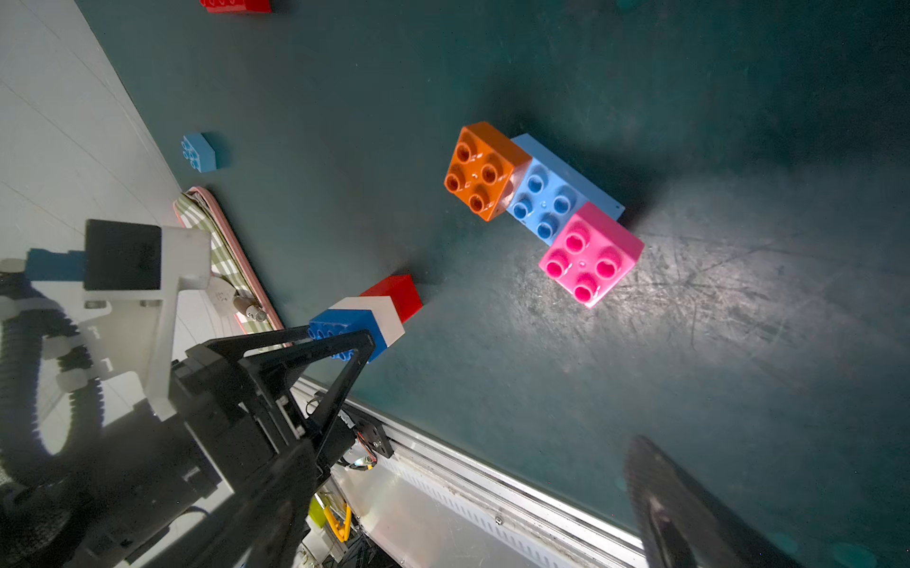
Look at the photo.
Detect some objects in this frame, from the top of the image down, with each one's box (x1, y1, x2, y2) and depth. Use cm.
- orange toy block: [445, 122, 532, 222], 15.0 cm
- light blue toy block: [508, 134, 625, 246], 15.9 cm
- pink toy block: [539, 203, 644, 309], 13.9 cm
- red toy block: [360, 275, 423, 323], 27.8 cm

